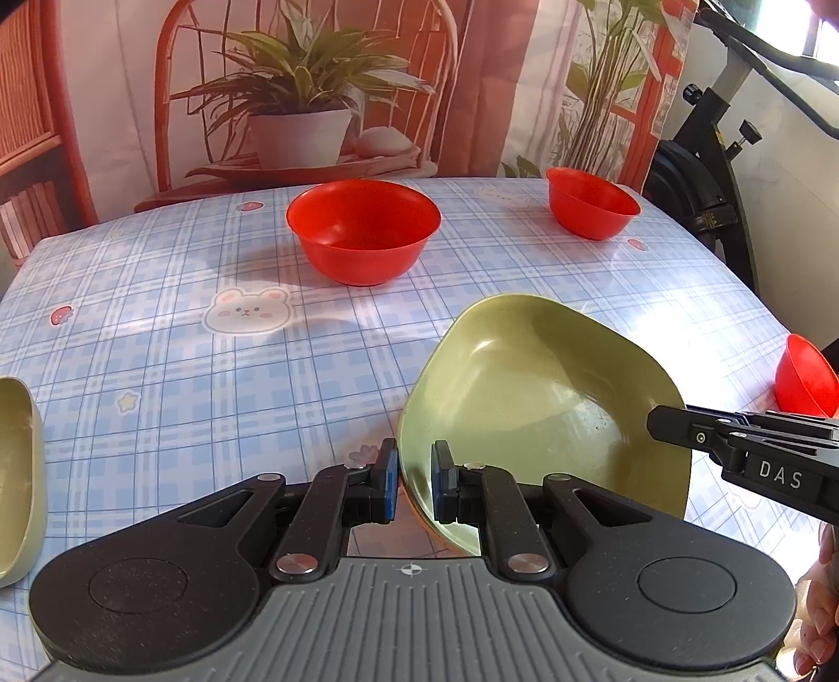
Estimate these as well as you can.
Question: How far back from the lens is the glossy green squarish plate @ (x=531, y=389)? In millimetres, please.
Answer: 194 millimetres

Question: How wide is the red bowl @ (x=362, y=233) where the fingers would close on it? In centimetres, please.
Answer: 11 centimetres

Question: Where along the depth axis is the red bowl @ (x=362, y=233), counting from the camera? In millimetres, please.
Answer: 332 millimetres

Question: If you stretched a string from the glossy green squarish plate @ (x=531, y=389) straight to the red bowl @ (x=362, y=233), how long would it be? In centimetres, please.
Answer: 21 centimetres

